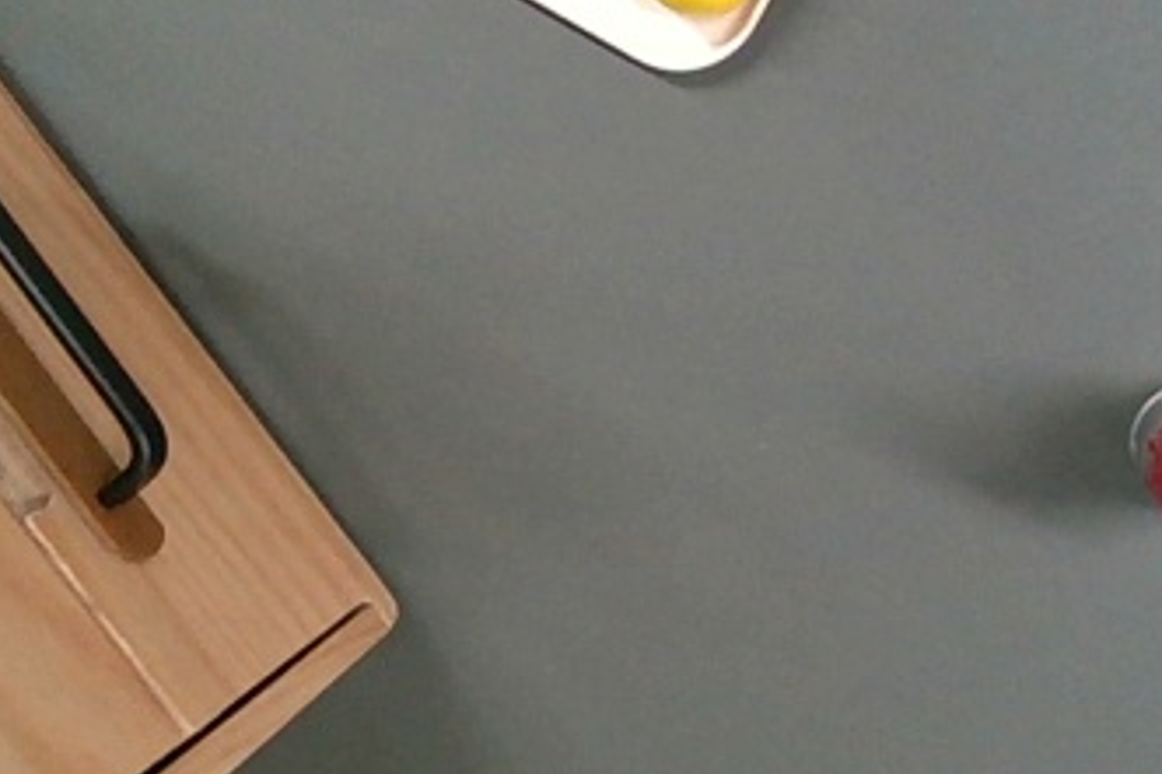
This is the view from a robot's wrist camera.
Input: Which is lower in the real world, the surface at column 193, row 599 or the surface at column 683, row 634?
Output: surface at column 683, row 634
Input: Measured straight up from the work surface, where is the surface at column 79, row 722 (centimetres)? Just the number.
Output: 20.7
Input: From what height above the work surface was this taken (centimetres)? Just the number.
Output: 54.8
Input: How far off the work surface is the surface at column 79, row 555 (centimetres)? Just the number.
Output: 15.9
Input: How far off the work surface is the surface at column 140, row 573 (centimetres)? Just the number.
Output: 14.1
